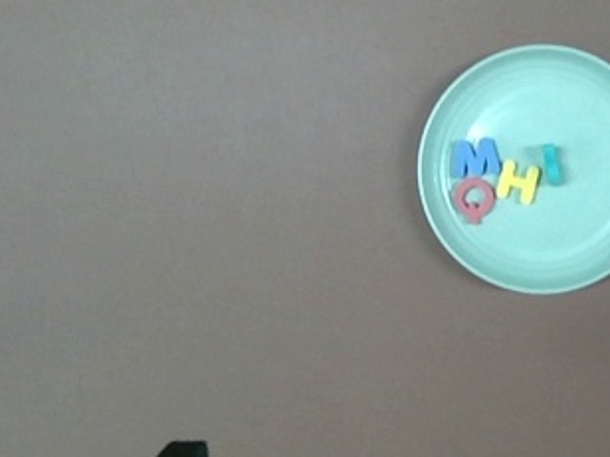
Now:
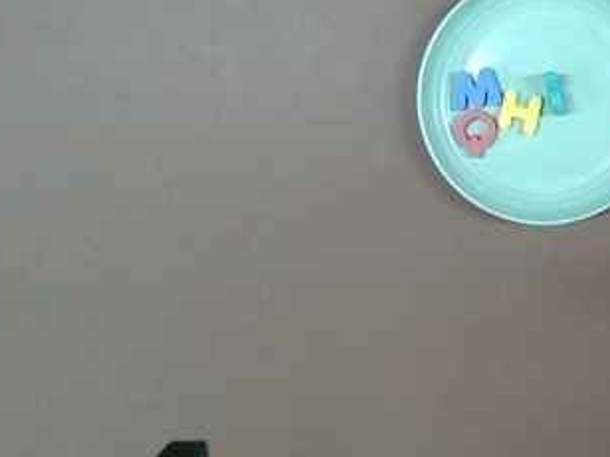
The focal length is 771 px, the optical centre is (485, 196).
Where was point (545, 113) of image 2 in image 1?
[542, 184]
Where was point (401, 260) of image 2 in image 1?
[395, 323]
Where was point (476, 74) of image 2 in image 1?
[476, 143]
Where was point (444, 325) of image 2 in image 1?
[436, 389]
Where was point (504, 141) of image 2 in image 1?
[501, 210]
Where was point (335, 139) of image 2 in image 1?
[336, 201]
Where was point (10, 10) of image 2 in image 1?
[28, 66]
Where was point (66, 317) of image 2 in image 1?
[60, 368]
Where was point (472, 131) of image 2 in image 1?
[470, 199]
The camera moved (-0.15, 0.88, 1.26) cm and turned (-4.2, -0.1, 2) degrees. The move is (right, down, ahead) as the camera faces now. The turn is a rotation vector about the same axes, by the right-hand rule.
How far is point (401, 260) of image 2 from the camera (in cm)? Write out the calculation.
Same point in image 1: (395, 323)
Lens distortion: small
With the camera's turn undone = (395, 323) rotated by (4.2, 0.1, -2) degrees = (401, 269)
Parallax in y = 269 - 260 = 9 px, too small to triangulate
Depth ≈ 64.9 cm
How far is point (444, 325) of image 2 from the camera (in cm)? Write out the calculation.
Same point in image 1: (436, 389)
Lens distortion: small
With the camera's turn undone = (436, 389) rotated by (4.2, 0.1, -2) degrees = (444, 331)
Parallax in y = 331 - 325 = 6 px, too small to triangulate
Depth ≈ 65.6 cm
